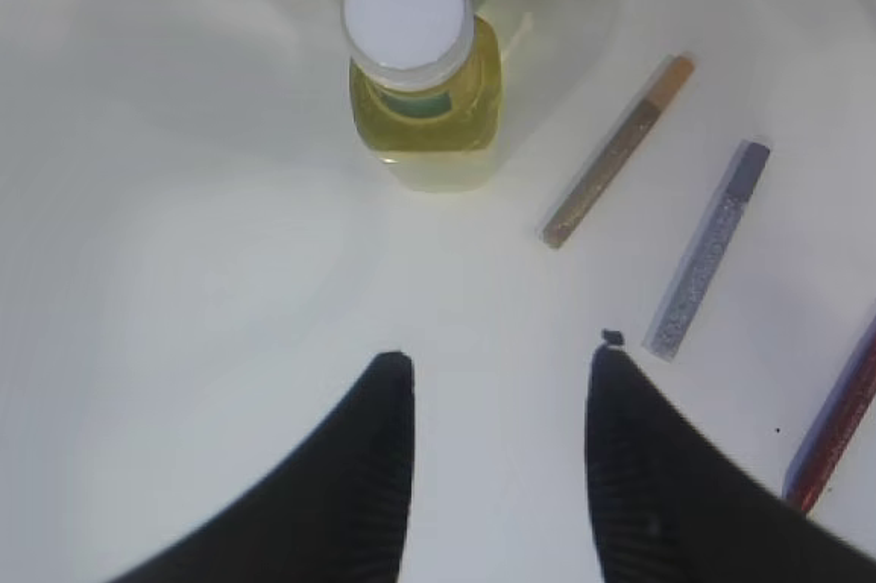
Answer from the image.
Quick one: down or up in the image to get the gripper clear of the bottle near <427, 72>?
down
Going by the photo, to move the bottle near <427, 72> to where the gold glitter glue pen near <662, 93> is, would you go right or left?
right
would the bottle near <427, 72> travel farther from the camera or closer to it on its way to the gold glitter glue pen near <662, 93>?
farther
